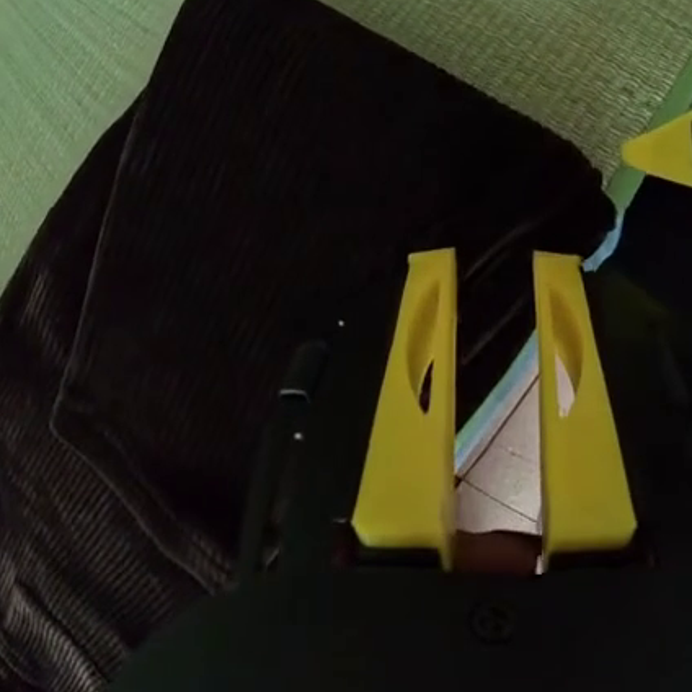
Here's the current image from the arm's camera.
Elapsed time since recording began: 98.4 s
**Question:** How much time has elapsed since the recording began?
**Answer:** 98.4 s

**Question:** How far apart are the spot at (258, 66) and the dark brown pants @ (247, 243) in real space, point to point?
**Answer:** Roughly 8.8 centimetres in a straight line.

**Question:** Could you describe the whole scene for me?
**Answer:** A dark, ribbed piece of cloth, which looks like folded clothing, lies on a green woven mat. Two yellow gripper fingers stick up from a black body in the foreground, and a pale surface with thin dark lines shows between them. Part of another yellow piece pokes in at the right edge.

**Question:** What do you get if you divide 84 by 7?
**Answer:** 12

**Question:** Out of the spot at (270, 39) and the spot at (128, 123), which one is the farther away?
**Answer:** The spot at (128, 123) is deeper.

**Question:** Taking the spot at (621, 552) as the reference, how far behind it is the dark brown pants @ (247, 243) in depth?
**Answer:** 16.8 centimetres.

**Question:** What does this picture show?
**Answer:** It shows a close view past a gripper's two yellow fingers toward dark, ribbed fabric lying on a green woven surface.

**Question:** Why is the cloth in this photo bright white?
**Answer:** It isn't white; it's very dark, blackish brown.

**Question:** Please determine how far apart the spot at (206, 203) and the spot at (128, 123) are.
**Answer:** approx 8.8 centimetres

